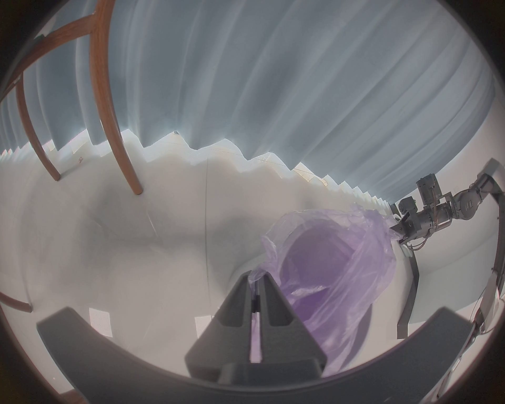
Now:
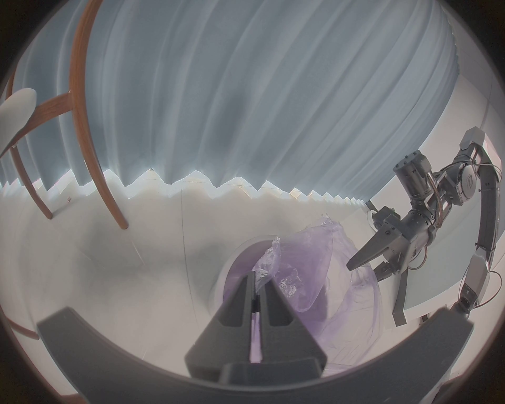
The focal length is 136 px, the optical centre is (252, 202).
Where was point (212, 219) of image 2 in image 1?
[239, 194]
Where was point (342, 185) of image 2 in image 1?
[373, 181]
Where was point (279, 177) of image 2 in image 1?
[314, 160]
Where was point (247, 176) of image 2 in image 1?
[281, 153]
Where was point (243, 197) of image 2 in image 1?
[274, 176]
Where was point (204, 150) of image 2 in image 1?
[239, 115]
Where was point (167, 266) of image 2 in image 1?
[184, 242]
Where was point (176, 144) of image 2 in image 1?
[210, 101]
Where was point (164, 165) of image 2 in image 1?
[192, 126]
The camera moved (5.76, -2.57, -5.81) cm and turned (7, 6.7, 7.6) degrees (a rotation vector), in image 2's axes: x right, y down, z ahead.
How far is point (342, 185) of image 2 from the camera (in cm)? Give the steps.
In image 1: (373, 181)
Lens distortion: too large to triangulate
Depth by eye ≈ 98.3 cm
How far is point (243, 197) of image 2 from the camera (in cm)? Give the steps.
In image 1: (274, 176)
Lens distortion: small
Without the rotation = (274, 176) rotated by (-7, -6.7, -7.6) degrees = (255, 192)
Shift in x = 255 − 243 = 12 px
Pixels from centre = 255 − 252 = 3 px
Depth = (focal length × move right − pixels from centre × move ahead) ÷ shift = (136 × 5.76 − 3 × (-5.81)) ÷ 12 = (783.36 − (-17.43)) ÷ 12 = 800.79 ÷ 12 = 66.7 cm
